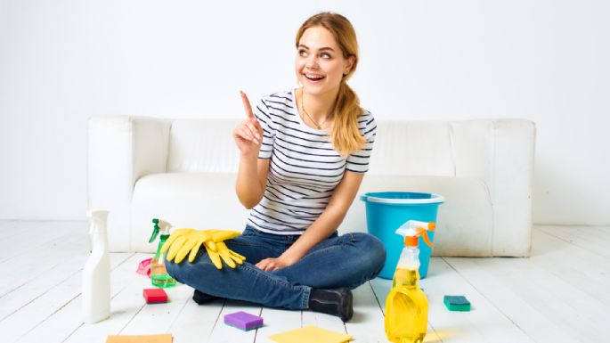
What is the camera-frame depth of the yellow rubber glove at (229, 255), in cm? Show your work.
Opposite edges: (210, 242), (241, 264)
Physical size parallel to the image plane ≈ 10.3 cm
Size in the image = √((241 − 210)² + (264 − 242)²) = 38 px
Focal length ≈ 610 px
Depth = focal length × physical size / size in the image = 610 × 10.3 / 38 = 165.3 cm
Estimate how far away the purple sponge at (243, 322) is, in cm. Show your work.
Opposite edges: (225, 315), (262, 326)
Physical size parallel to the image plane ≈ 10.0 cm
Size in the image = √((262 − 225)² + (326 − 315)²) = 39 px
Depth = focal length × physical size / size in the image = 610 × 10.0 / 39 = 156.4 cm
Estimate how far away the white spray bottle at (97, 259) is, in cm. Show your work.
Opposite edges: (95, 210), (95, 323)
Physical size parallel to the image plane ≈ 28.7 cm
Size in the image = 323 − 210 = 113 px
Depth = focal length × physical size / size in the image = 610 × 28.7 / 113 = 154.9 cm
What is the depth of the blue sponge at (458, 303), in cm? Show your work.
Opposite edges: (443, 303), (470, 303)
Physical size parallel to the image plane ≈ 7.7 cm
Size in the image = 470 − 443 = 27 px
Depth = focal length × physical size / size in the image = 610 × 7.7 / 27 = 174.0 cm
